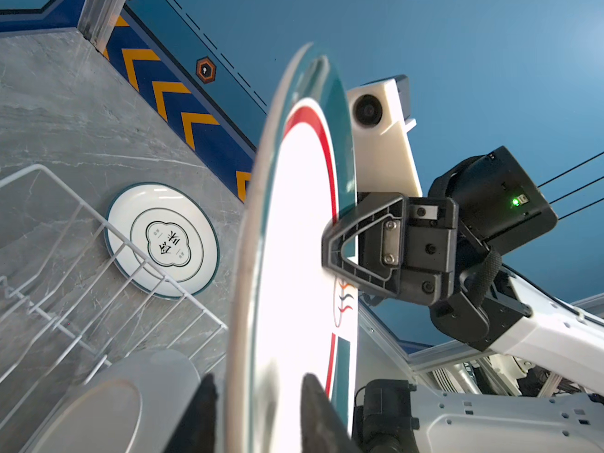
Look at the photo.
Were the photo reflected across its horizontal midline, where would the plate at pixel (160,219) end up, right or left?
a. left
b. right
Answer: a
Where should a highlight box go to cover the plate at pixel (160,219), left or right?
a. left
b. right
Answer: a
